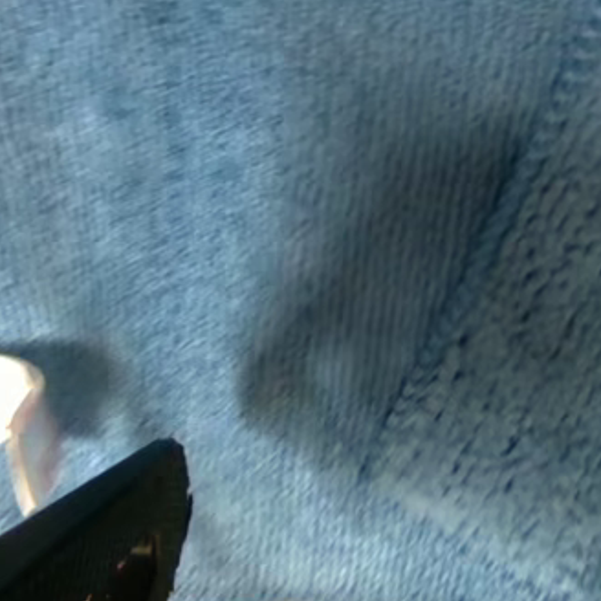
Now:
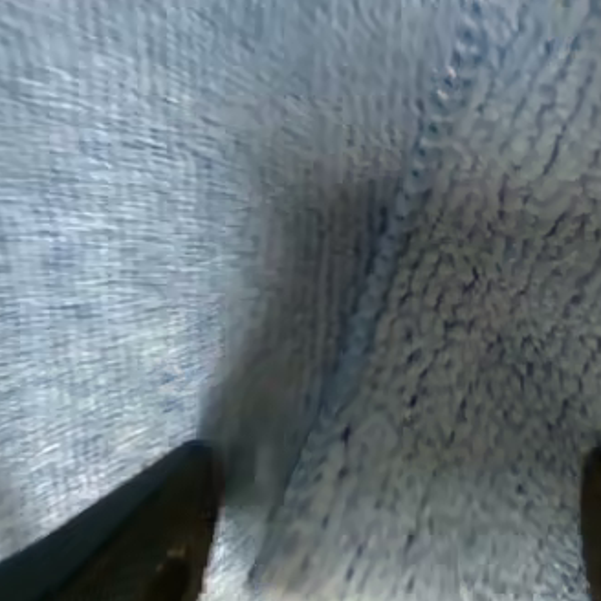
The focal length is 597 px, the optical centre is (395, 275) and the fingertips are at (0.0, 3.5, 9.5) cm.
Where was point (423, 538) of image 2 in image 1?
[523, 445]
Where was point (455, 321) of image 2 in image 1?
[574, 244]
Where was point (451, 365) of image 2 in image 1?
[566, 285]
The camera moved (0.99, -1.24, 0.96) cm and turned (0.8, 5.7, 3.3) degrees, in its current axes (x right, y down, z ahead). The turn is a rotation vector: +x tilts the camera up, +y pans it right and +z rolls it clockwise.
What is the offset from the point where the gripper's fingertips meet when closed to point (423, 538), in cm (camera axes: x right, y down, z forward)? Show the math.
Match in image 1: (523, 445)
Lens distortion: small
Without the rotation = (523, 445) rotated by (-0.8, -5.7, -3.3) degrees = (472, 445)
Shift in y = 445 − 538 = -93 px
Pixels from centre = 445 − 275 = 170 px
Depth = (focal length × move down − pixels from centre × move ahead) ÷ shift = (597 × (-1.24) − 170 × 0.96) ÷ (-93) = (-740.28 − 163.2) ÷ (-93) = -903.48 ÷ (-93) = 9.7 cm
Right of the camera = (x − centre x) × depth ÷ focal length = (423 − 395) × 9.7 ÷ 597 = 0.5 cm
Down from the camera = (y − centre y) × depth ÷ focal length = (538 − 275) × 9.7 ÷ 597 = 4.3 cm
From the fingertips = (right, down, depth) − fingertips = (0.5, 4.3, 9.7) − (0.0, 3.5, 9.5) = (0.5, 0.8, 0.2) cm
Would closing now pinch that exact spot? yes
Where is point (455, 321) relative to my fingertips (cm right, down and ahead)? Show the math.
Match in image 1: (574, 244)
Lens distortion: small
Without the rotation = (574, 244) rotated by (-0.8, -5.7, -3.3) degrees = (509, 245)
Shift in y = 245 − 321 = -76 px
Pixels from centre = 245 − 275 = -30 px
Depth = (focal length × move down − pixels from centre × move ahead) ÷ shift = (597 × (-1.24) − (-30) × 0.96) ÷ (-76) = (-740.28 − (-28.8)) ÷ (-76) = -711.48 ÷ (-76) = 9.4 cm
Right of the camera = (x − centre x) × depth ÷ focal length = (455 − 395) × 9.4 ÷ 597 = 0.9 cm
Down from the camera = (y − centre y) × depth ÷ focal length = (321 − 275) × 9.4 ÷ 597 = 0.7 cm
From the fingertips = (right, down, depth) − fingertips = (0.9, 0.7, 9.4) − (0.0, 3.5, 9.5) = (0.9, -2.8, -0.1) cm
Would closing now pinch that exact spot? no
